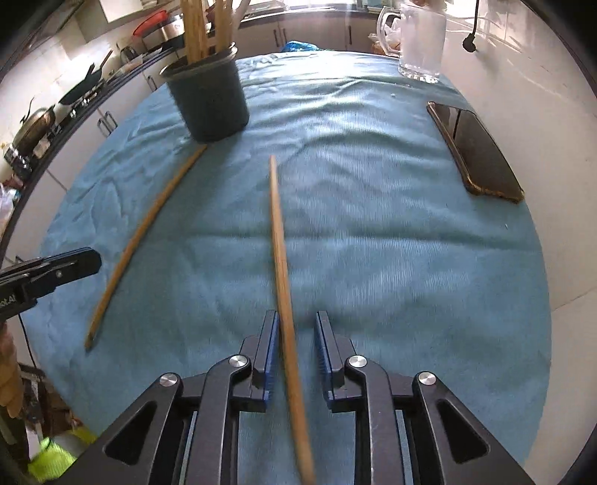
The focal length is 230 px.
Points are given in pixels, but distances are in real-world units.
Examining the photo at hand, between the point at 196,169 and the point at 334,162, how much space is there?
0.445 feet

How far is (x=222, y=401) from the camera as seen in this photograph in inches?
2.26

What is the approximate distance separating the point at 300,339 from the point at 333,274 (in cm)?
4.4

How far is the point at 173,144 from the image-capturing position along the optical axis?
0.785 ft

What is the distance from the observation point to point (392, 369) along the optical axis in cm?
11.0

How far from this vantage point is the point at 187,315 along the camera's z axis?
0.460ft

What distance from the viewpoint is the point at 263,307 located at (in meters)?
0.137

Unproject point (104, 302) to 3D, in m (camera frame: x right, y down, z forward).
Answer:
(-0.171, 0.040, 0.151)

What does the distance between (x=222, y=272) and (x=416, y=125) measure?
25.0 cm

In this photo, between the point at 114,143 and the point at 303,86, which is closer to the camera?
the point at 303,86

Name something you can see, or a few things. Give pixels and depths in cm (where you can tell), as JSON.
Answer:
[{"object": "ribbed glass mug", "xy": [422, 41]}, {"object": "flat black phone", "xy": [478, 157], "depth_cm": 16.3}]

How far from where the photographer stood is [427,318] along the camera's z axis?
11.9 cm

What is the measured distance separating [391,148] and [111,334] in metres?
0.302

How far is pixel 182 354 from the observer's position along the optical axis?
129mm

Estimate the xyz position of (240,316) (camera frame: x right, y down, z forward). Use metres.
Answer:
(-0.033, 0.036, 0.136)

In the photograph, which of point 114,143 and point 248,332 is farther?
point 114,143

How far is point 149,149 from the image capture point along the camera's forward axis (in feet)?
0.815

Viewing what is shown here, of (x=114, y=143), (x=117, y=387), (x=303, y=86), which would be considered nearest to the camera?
(x=117, y=387)
